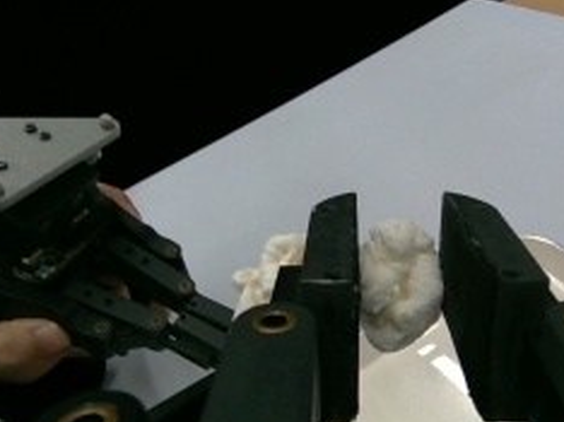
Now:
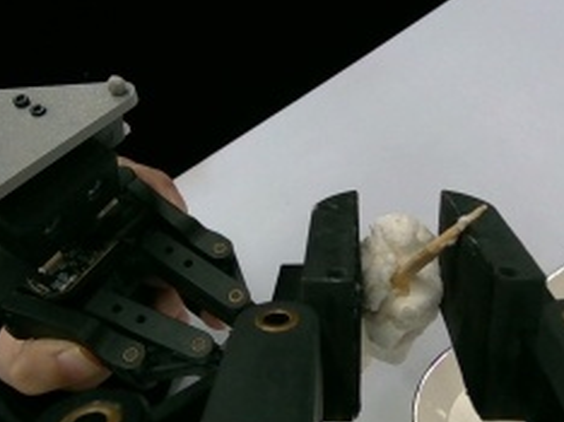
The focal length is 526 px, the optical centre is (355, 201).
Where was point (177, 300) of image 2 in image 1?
[125, 291]
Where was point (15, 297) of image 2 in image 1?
[3, 282]
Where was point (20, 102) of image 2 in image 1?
[29, 129]
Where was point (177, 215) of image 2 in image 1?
[136, 224]
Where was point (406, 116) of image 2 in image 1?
[320, 159]
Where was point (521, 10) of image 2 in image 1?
[421, 77]
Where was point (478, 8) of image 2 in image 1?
[386, 71]
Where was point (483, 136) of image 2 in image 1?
[384, 179]
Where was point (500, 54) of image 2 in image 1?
[401, 112]
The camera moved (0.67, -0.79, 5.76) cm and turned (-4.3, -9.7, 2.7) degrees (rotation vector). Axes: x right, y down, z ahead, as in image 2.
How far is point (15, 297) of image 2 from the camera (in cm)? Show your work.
Same point in image 1: (3, 282)
Lens distortion: small
With the camera's turn undone = (3, 282) rotated by (4.3, 9.7, -2.7) degrees = (125, 249)
Parallax in x = 125 - 15 = 110 px
Pixels from centre = 125 - 355 = -230 px
Depth = (focal length * move right - pixels from centre * move ahead) / parallax = (526 * 0.67 - (-230) * 5.76) / 110 = (352.42 - (-1324.8)) / 110 = 1677.22 / 110 = 15.2 cm
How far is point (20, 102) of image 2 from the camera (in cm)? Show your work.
Same point in image 1: (29, 129)
Lens distortion: small
With the camera's turn undone = (29, 129) rotated by (4.3, 9.7, -2.7) degrees = (135, 108)
Parallax in x = 135 - 20 = 115 px
Pixels from centre = 135 - 355 = -220 px
Depth = (focal length * move right - pixels from centre * move ahead) / parallax = (526 * 0.67 - (-220) * 5.76) / 115 = (352.42 - (-1267.2)) / 115 = 1619.62 / 115 = 14.1 cm
